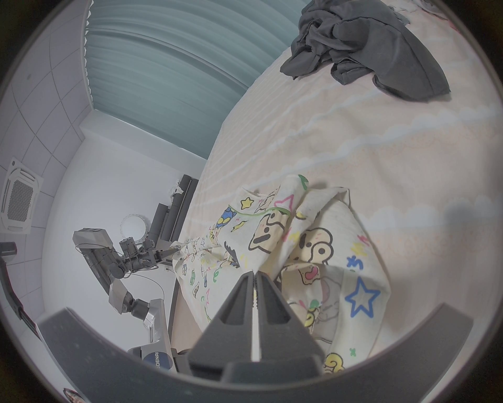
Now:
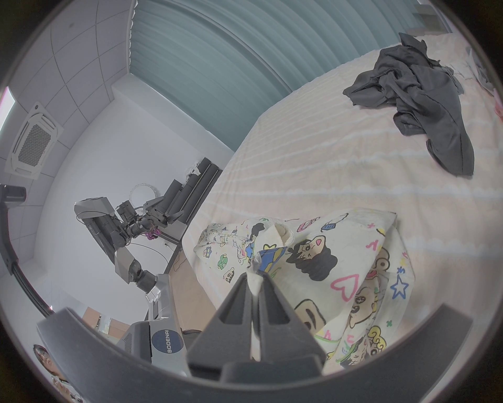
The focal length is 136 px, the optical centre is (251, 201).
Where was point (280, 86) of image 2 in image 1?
[237, 87]
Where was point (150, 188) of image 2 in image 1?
[139, 217]
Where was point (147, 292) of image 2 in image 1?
[143, 319]
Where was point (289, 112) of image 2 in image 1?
[244, 109]
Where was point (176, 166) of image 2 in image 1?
[159, 190]
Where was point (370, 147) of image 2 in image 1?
[307, 113]
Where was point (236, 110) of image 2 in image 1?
[202, 121]
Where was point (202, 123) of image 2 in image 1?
[174, 141]
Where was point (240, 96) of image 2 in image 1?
[202, 106]
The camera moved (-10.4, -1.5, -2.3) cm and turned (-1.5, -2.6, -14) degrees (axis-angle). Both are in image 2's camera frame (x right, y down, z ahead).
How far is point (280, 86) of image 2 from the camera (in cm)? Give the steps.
In image 1: (237, 87)
Lens distortion: too large to triangulate
Depth by eye: about 117.7 cm
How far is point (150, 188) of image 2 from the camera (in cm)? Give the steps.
In image 1: (139, 217)
Lens distortion: too large to triangulate
Depth by eye: about 203.7 cm
